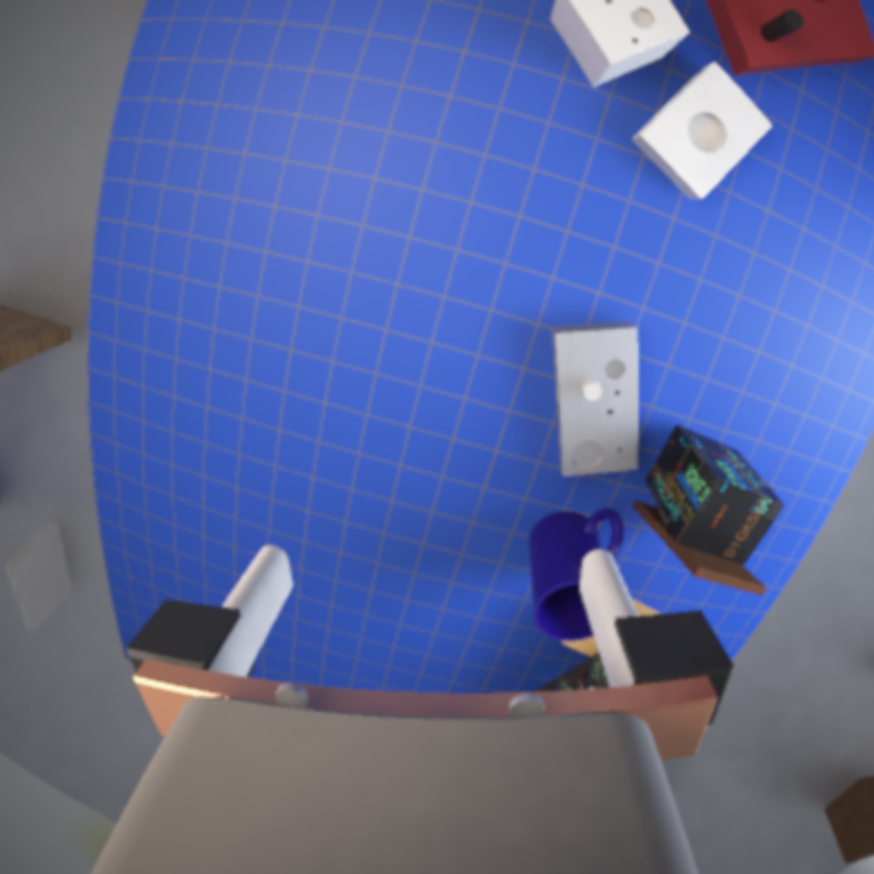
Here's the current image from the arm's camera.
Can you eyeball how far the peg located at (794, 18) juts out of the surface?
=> 1.6 in
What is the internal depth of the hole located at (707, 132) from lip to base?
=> 0.5 in
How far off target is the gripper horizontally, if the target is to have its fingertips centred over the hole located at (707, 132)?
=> 8.7 in
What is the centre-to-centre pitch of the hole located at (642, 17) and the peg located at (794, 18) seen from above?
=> 4.4 in
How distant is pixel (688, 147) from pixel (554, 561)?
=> 12.9 in
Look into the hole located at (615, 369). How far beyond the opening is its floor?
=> 0.2 in
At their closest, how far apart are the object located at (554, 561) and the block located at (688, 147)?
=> 9.8 in
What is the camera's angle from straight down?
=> 25 degrees
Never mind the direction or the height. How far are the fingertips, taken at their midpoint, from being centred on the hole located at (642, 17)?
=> 9.4 in
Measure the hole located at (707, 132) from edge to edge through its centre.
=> 1.3 in
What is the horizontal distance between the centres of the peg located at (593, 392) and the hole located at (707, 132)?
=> 8.4 in
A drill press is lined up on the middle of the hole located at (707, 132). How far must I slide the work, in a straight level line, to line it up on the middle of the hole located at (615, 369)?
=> 7.6 in
